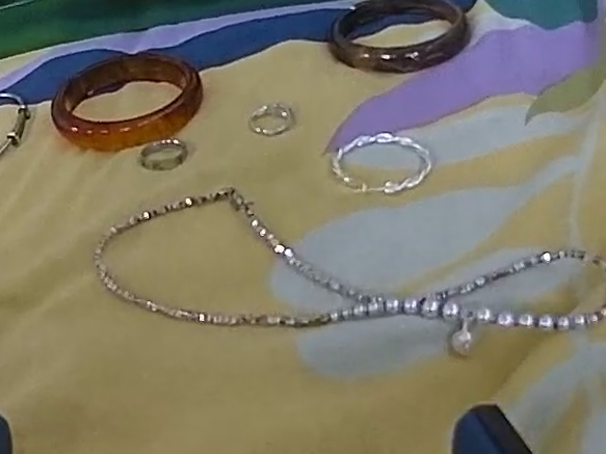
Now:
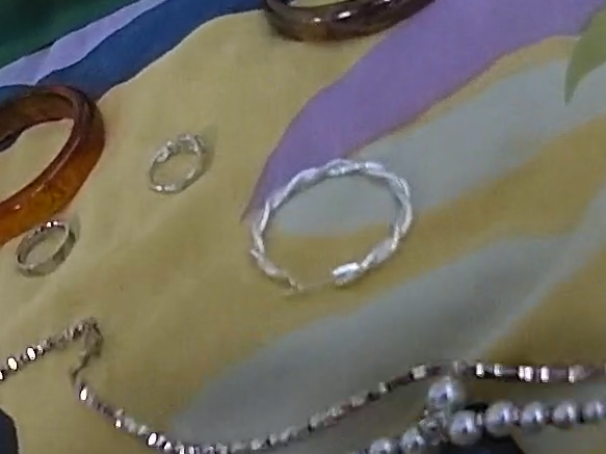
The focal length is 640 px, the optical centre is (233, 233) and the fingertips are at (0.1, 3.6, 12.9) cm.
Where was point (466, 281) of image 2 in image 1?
[462, 202]
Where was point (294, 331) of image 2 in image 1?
[360, 211]
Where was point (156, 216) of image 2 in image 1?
[258, 146]
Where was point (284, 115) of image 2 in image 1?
[347, 106]
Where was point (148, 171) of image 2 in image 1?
[248, 121]
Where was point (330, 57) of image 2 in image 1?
[377, 80]
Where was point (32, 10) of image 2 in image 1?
[123, 2]
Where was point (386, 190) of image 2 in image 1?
[415, 153]
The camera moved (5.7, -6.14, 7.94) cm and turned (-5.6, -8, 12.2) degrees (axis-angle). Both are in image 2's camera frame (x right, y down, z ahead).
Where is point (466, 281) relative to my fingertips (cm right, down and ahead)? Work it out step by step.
Same point in image 1: (462, 202)
Lens distortion: small
Without the rotation = (462, 202) rotated by (5.6, 8, -12.2) degrees = (552, 74)
Disparity in y = 74 - 281 = -207 px
Pixels from centre = 74 - 233 = -159 px
Depth = (focal length * move down - pixels from centre * move ahead) / disparity = (640 * (-6.14) - (-159) * 7.94) / (-207) = (-3929.6 - (-1262.46)) / (-207) = -2667.14 / (-207) = 12.9 cm
Right of the camera ~ 4.9 cm
Down from the camera ~ 1.0 cm
Offset = (right, down, depth) - fingertips = (4.9, 1.0, 12.9) - (0.1, 3.6, 12.9) = (4.8, -2.6, 0.0) cm
Is that point where the fingertips would close? no
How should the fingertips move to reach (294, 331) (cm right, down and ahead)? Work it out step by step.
Same point in image 1: (360, 211)
Lens distortion: small
Without the rotation = (360, 211) rotated by (5.6, 8, -12.2) degrees = (443, 109)
Disparity in y = 109 - 331 = -222 px
Pixels from centre = 109 - 233 = -124 px
Depth = (focal length * move down - pixels from centre * move ahead) / disparity = (640 * (-6.14) - (-124) * 7.94) / (-222) = (-3929.6 - (-984.56)) / (-222) = -2945.04 / (-222) = 13.3 cm
Right of the camera = (x - centre x) * depth / focal length = (294 - 233) * 13.3 / 640 = 1.3 cm
Down from the camera = (y - centre y) * depth / focal length = (331 - 233) * 13.3 / 640 = 2.0 cm
Offset = (right, down, depth) - fingertips = (1.3, 2.0, 13.3) - (0.1, 3.6, 12.9) = (1.2, -1.6, 0.4) cm
Is that point where the fingertips would close? maybe
